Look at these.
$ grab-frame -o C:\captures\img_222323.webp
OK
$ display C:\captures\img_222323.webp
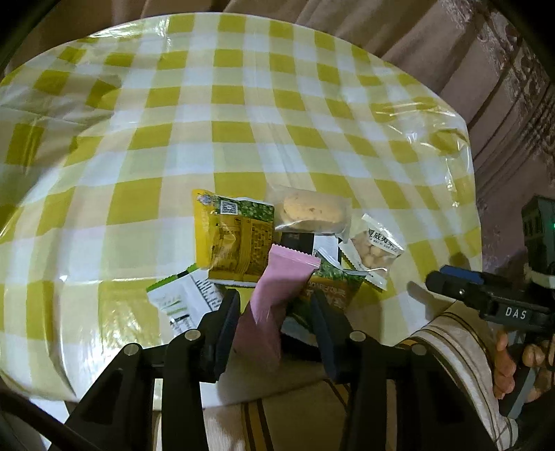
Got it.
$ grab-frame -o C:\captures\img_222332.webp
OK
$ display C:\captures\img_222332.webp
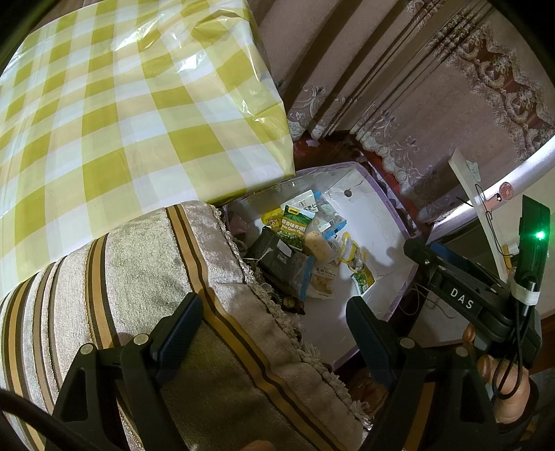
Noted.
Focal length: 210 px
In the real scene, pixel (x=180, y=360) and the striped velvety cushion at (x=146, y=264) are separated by seventy millimetres, point to point.
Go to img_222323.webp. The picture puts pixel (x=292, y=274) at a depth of one hundred twenty millimetres.
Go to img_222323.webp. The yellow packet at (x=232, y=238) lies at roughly one hundred fifty-one millimetres from the camera.
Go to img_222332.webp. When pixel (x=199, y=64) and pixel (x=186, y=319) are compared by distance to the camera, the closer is pixel (x=186, y=319).
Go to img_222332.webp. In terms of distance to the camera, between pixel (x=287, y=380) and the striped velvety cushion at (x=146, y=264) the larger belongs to the striped velvety cushion at (x=146, y=264).
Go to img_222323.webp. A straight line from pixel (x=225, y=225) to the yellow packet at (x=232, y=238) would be eleven millimetres long.
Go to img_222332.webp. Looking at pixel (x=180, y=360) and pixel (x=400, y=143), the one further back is pixel (x=400, y=143).
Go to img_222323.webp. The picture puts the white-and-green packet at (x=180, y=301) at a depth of one hundred twenty-nine millimetres.
